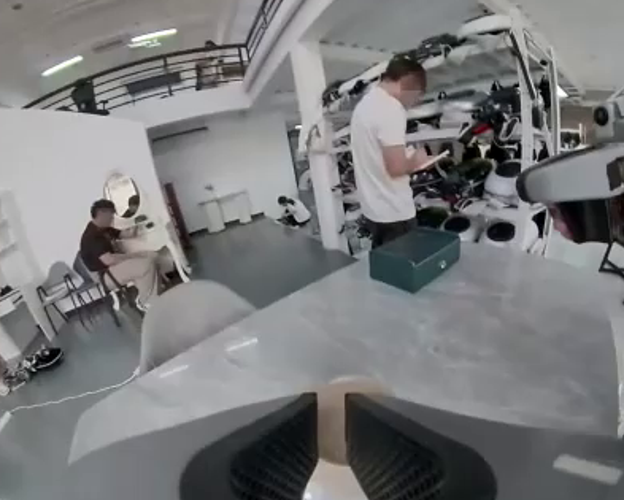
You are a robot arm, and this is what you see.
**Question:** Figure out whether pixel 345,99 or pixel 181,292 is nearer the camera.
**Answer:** Pixel 181,292 is in front.

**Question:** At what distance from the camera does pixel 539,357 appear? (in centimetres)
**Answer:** Roughly 27 cm from the viewpoint.

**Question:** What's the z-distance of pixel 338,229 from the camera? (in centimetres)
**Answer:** It's about 293 cm away.

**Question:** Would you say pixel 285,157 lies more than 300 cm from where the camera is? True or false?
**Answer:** True.

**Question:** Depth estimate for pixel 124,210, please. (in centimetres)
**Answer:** Its depth is about 284 cm.

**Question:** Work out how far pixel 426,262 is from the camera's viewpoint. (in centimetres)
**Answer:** It's roughly 54 cm from the lens.

